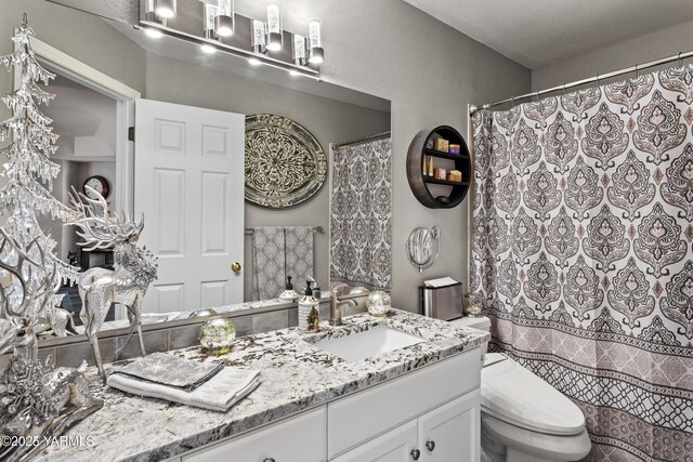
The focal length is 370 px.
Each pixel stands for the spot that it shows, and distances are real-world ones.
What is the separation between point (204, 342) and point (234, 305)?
0.21 metres

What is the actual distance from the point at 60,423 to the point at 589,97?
2406mm

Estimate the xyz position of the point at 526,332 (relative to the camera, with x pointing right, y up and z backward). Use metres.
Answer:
(1.04, -0.59, -2.15)

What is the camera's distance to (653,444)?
1.70 meters

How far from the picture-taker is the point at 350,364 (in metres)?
1.16

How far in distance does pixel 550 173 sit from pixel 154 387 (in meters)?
2.07

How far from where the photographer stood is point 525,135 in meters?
2.14

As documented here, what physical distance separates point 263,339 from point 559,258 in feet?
5.22

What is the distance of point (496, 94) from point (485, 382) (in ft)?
6.21

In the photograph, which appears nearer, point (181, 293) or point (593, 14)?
point (181, 293)

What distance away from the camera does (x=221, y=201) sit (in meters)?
1.39

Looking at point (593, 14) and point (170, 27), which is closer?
point (170, 27)

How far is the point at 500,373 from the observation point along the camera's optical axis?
184 cm

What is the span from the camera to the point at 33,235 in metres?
1.04

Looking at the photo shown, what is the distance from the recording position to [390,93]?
1947 millimetres

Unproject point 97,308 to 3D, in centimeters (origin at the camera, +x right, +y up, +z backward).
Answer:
(-70, -22, -104)

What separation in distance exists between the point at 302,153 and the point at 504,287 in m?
1.46

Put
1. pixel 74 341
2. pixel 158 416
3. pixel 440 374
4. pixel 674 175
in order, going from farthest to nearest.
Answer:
pixel 674 175, pixel 440 374, pixel 74 341, pixel 158 416

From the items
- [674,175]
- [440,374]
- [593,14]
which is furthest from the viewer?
[593,14]

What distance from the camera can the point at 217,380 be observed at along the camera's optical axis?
0.97m

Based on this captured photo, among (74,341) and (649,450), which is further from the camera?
(649,450)

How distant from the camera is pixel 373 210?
73.7 inches

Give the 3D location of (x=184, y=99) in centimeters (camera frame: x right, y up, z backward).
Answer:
(-57, 47, -132)
